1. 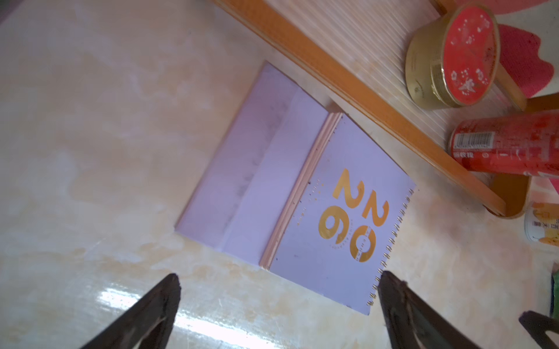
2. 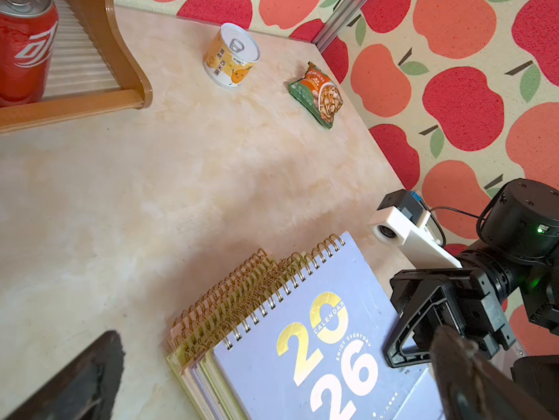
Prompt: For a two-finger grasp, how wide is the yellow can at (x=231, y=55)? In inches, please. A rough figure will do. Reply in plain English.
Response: Approximately 3 inches.

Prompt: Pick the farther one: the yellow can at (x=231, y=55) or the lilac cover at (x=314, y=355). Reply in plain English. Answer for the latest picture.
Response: The yellow can is further.

